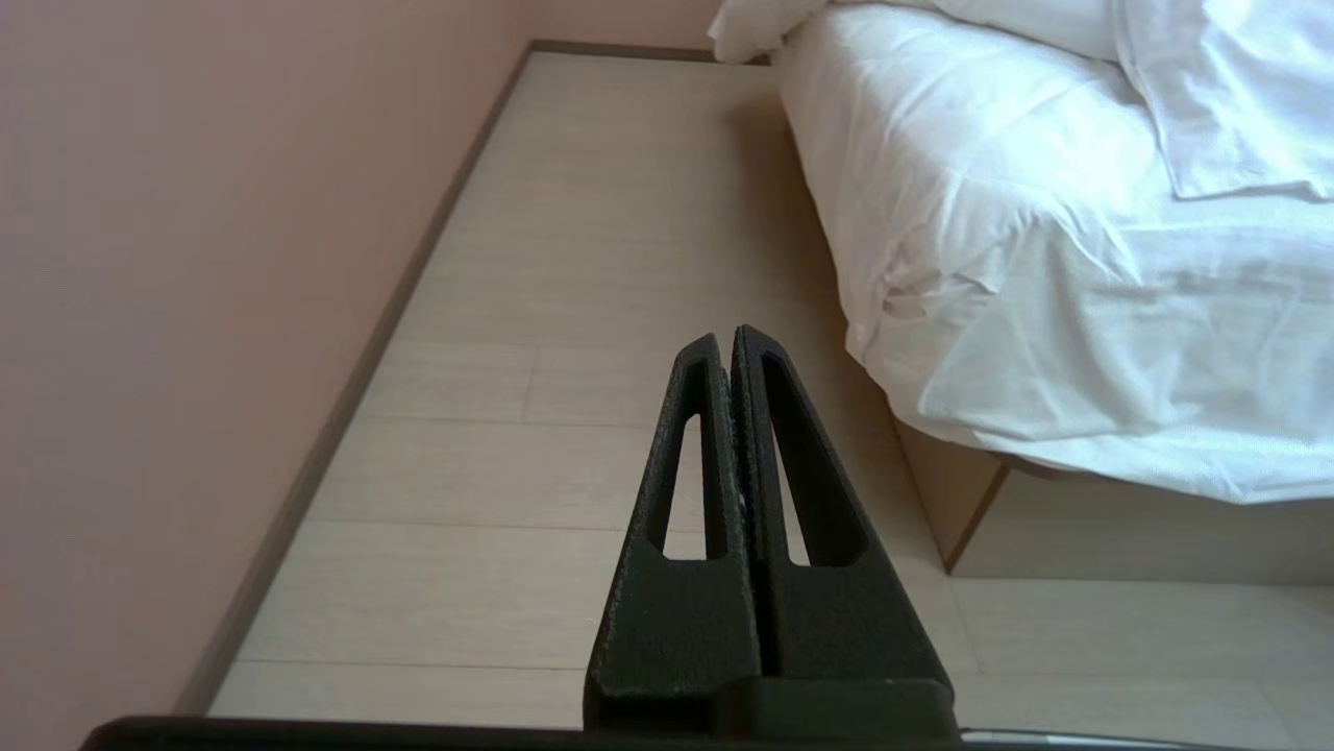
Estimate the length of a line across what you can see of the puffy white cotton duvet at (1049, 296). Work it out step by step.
Physical size ≈ 41.7 cm
Endpoints: (1013, 453), (1105, 62)
Size in pixels = √((1105 − 1013)² + (453 − 62)²) = 402 px
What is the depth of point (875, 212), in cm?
68.7
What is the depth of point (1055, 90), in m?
0.648
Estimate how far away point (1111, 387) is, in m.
0.608
